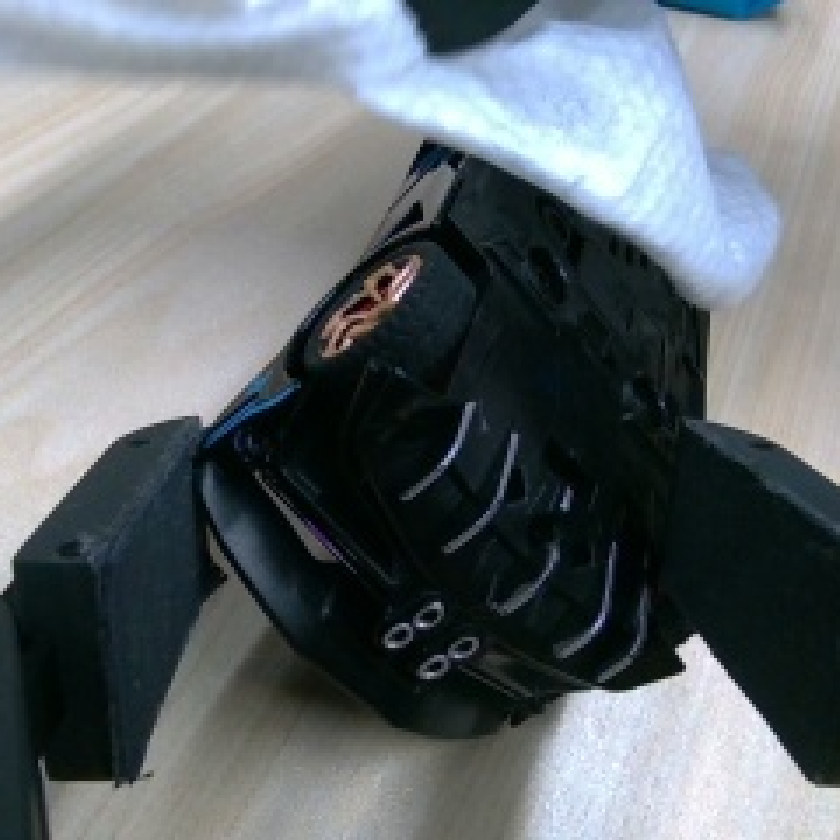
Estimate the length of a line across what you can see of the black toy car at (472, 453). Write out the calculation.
Real span ≈ 5.4 cm
Opposite edges: (305, 327), (659, 595)
Span in pixels = √((659 − 305)² + (595 − 327)²) = 444 px
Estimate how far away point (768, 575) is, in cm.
7.4
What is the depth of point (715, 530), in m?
0.082
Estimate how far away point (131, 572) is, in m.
0.069
